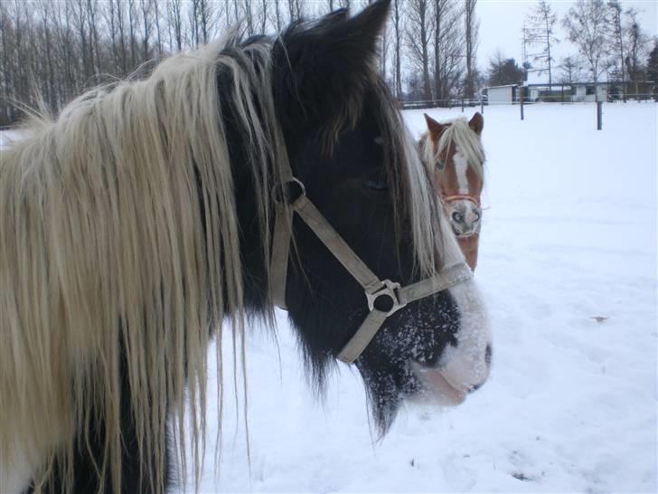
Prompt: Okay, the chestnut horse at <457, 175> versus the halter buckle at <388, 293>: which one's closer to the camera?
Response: The halter buckle, it seems.

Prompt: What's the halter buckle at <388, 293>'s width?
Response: 4.9 cm, roughly.

